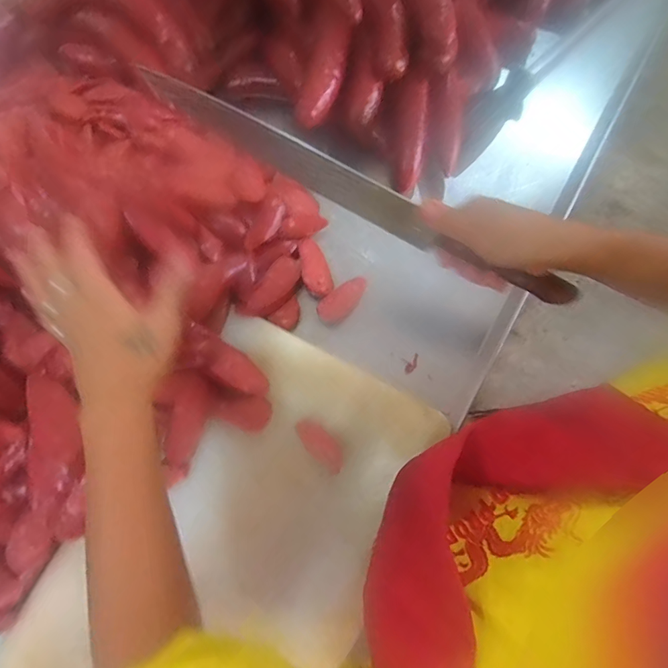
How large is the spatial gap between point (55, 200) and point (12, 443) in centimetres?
21.7

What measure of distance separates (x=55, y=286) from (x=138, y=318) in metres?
0.065

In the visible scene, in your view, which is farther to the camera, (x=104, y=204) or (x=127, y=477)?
(x=104, y=204)

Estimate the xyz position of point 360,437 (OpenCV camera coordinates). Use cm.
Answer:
(2.8, 10.9, 45.6)

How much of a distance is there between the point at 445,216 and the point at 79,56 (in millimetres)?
507

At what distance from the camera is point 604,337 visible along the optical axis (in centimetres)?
136.3

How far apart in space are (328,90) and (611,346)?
1.294 metres

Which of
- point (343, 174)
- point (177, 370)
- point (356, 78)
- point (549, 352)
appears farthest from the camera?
point (549, 352)

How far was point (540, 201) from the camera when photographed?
0.577m

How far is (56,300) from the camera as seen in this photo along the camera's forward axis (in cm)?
32.8

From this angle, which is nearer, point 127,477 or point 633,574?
point 633,574

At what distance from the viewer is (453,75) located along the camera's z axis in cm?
52.2

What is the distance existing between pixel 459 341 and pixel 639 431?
0.513 m

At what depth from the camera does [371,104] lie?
50.1 centimetres

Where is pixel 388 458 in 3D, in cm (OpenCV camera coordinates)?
(5.7, 12.9, 45.1)

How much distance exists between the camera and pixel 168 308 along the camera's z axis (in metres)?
0.337

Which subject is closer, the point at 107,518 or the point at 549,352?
the point at 107,518

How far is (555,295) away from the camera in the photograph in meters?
0.394

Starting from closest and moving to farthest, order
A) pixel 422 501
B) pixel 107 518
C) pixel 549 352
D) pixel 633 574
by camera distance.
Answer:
pixel 633 574, pixel 422 501, pixel 107 518, pixel 549 352

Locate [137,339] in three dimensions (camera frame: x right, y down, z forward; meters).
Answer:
(-0.146, 0.004, 0.322)

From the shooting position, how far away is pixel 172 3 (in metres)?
0.523

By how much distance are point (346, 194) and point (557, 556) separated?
304mm

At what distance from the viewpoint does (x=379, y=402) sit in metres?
0.464
